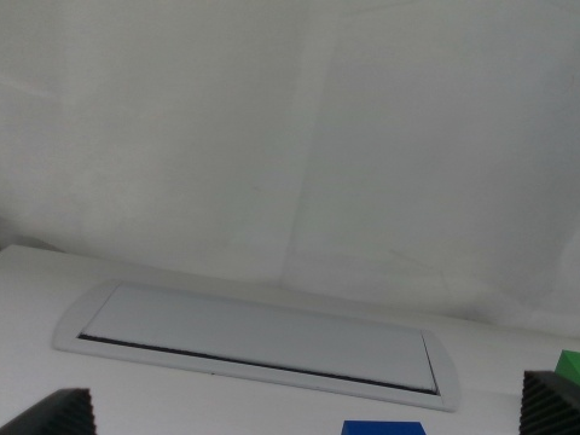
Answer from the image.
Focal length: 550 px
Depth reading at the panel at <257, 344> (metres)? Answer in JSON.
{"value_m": 0.478}
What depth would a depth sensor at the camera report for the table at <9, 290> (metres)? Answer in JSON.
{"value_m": 0.507}
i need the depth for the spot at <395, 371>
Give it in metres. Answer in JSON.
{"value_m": 0.473}
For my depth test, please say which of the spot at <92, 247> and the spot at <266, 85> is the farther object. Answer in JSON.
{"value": "spot at <92, 247>"}
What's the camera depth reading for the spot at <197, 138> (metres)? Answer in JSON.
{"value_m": 0.531}
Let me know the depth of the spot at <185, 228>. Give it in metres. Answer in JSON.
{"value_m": 0.571}
